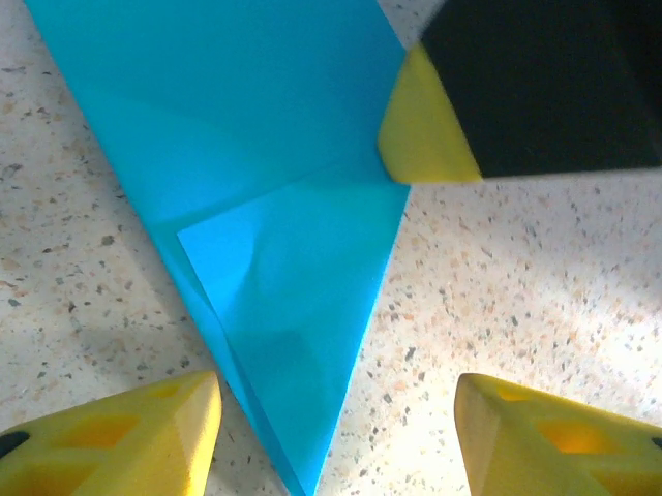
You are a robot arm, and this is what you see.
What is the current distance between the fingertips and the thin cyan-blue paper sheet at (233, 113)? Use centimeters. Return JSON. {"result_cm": 10.1}
